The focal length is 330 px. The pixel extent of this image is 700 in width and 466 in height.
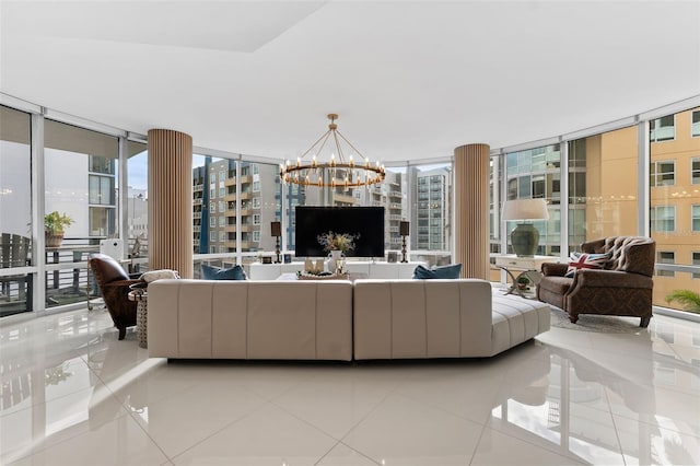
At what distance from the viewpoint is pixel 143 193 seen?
5270 millimetres

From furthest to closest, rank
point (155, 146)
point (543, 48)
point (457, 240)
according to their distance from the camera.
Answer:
point (457, 240) > point (155, 146) > point (543, 48)

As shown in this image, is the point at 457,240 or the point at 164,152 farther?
the point at 457,240

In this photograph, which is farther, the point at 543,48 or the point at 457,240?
the point at 457,240

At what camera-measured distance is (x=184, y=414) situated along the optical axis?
1875mm

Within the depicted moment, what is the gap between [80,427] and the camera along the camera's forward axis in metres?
1.76

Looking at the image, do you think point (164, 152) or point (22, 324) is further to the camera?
point (164, 152)

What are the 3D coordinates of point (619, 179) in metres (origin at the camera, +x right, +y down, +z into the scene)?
(3.98, -0.78, 4.82)

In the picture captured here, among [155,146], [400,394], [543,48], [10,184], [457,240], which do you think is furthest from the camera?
[457,240]

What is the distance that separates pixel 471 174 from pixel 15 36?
5.82 meters

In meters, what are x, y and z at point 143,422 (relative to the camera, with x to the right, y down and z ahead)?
(-1.13, 1.04, 1.79)

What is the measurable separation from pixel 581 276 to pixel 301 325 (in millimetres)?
3195

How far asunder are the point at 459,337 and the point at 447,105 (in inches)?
109

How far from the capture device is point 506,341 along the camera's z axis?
2691 millimetres

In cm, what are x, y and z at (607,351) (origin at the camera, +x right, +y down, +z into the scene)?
(225, 104, 285)

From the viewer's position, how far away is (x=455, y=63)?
297 centimetres

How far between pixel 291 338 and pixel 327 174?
5000mm

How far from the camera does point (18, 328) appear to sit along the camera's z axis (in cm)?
363

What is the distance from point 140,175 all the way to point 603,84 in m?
6.33

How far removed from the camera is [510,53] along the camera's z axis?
279 centimetres

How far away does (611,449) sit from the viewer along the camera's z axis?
1568mm

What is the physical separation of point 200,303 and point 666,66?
4.65 metres

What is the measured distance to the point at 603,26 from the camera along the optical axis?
8.04 feet
